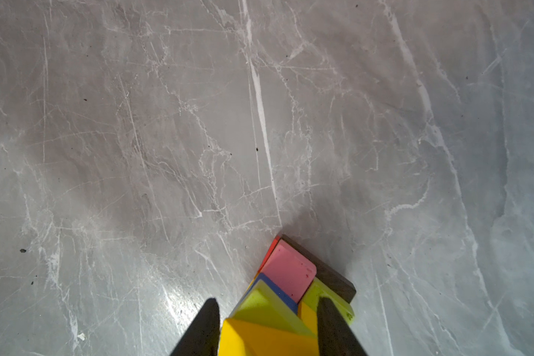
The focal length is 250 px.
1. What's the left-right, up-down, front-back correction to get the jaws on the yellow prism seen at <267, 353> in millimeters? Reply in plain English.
Approximately 1 mm to the right, 13 mm down and 7 mm back.
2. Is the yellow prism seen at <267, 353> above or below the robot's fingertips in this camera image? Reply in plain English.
The yellow prism seen at <267, 353> appears below the robot's fingertips in the camera image.
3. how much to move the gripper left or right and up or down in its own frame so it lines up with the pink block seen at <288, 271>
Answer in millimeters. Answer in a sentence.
The alignment correction needed for the pink block seen at <288, 271> in the gripper's frame is 14 mm to the right and 36 mm down.
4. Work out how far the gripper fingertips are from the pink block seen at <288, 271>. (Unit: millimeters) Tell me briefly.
64 mm from the fingertips.
